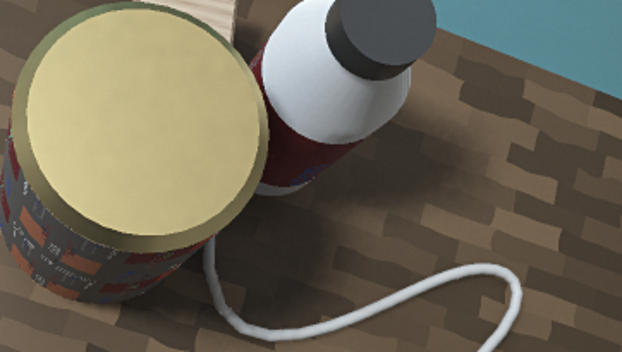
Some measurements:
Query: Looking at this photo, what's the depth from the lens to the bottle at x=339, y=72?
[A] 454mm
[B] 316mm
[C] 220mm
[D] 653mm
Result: B
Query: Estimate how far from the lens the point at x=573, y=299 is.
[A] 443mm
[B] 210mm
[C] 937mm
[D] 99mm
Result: A
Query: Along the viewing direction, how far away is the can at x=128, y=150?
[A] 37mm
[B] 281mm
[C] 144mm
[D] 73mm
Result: B
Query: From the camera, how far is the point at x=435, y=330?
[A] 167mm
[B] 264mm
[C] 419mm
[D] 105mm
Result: C
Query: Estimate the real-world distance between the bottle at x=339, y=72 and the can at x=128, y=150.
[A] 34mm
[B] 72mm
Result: B
